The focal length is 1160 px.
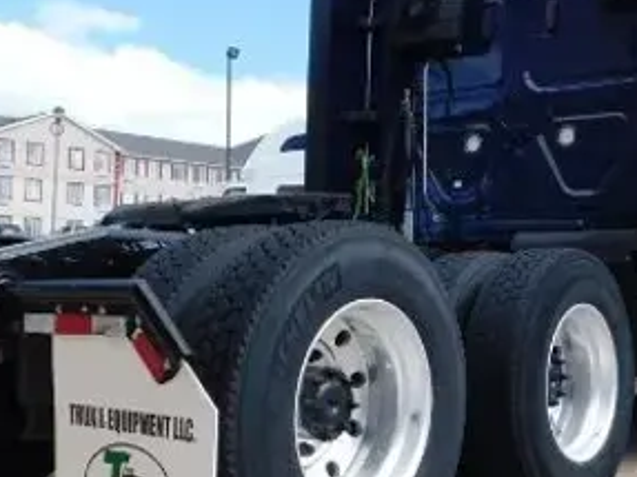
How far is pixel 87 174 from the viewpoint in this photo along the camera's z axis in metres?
75.9

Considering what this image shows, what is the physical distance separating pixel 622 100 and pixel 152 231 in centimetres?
275

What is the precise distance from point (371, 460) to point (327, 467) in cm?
17

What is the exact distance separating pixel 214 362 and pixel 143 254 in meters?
1.13

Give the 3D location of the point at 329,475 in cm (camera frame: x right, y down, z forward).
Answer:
(4, 75, 373)

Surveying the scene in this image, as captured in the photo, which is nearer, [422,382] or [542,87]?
[422,382]

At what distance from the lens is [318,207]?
4.77m

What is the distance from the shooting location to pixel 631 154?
594cm

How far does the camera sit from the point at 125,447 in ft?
10.7

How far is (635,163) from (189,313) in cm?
336

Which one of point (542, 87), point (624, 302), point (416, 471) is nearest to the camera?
point (416, 471)

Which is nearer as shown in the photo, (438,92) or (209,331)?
(209,331)

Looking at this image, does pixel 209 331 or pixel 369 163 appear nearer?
pixel 209 331

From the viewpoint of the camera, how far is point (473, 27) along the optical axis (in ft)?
20.6

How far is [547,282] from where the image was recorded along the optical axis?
453cm

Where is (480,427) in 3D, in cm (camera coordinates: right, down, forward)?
(62, 72, 441)

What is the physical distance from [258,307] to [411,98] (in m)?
3.57

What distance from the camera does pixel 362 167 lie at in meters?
6.62

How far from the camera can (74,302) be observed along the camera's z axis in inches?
132

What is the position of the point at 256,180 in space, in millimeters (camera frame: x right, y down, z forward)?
(-585, -555, 11169)

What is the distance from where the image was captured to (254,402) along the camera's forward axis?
321cm

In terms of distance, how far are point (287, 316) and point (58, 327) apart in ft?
2.18

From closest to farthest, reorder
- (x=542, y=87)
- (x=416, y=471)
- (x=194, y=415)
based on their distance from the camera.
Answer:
(x=194, y=415)
(x=416, y=471)
(x=542, y=87)
